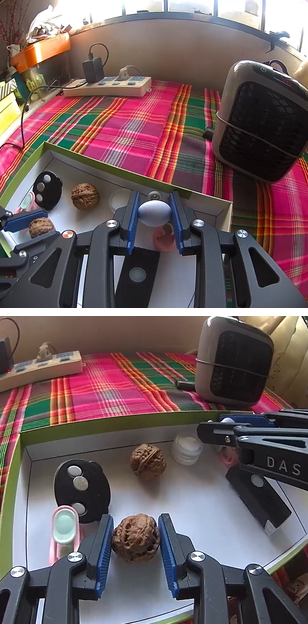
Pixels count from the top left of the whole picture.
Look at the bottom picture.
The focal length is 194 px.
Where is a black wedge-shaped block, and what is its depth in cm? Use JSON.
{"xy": [259, 498], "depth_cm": 12.5}
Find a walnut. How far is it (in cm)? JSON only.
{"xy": [135, 537], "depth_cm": 9.8}
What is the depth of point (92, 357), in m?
0.366
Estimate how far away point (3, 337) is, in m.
0.299
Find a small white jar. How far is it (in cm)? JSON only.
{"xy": [187, 448], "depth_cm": 15.8}
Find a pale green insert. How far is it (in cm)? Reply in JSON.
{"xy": [64, 533], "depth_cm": 10.0}
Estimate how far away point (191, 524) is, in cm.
13.3
